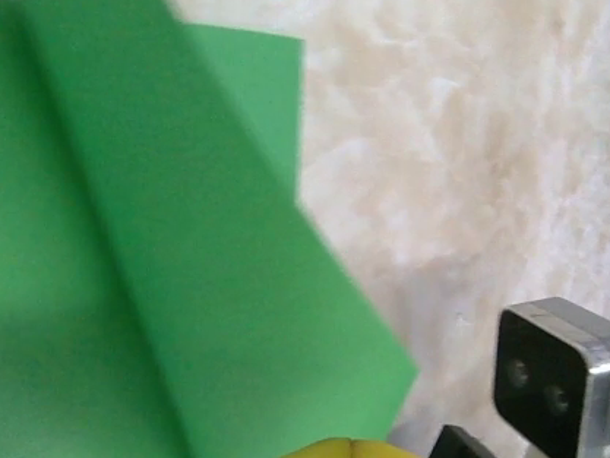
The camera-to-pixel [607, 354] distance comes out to 15.1cm.
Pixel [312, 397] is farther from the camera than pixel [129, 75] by 2.3cm.
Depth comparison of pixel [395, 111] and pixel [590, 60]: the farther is pixel [590, 60].
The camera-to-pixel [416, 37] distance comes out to 17.7cm.
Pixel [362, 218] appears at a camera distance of 17.2cm.
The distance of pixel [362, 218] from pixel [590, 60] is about 23.8cm.
